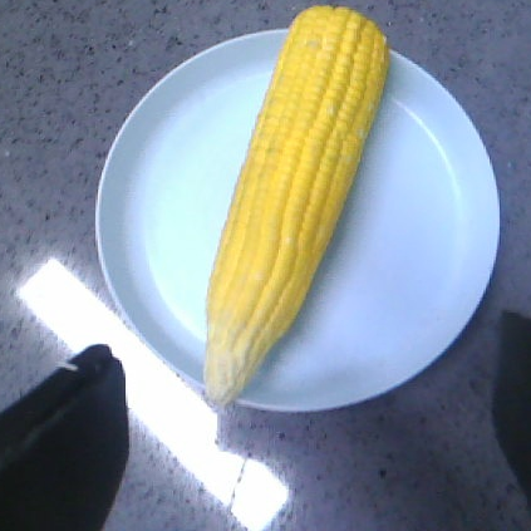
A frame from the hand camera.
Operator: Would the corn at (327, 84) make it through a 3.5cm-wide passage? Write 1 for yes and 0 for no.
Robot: 0
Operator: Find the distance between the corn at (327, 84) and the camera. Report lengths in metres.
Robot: Looks like 0.266m.
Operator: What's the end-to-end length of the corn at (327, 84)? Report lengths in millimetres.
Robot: Probably 179mm.
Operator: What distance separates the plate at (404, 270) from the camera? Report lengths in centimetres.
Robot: Its depth is about 29.4cm.
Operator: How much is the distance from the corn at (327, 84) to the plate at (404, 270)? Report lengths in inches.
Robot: Estimated: 3.7in.
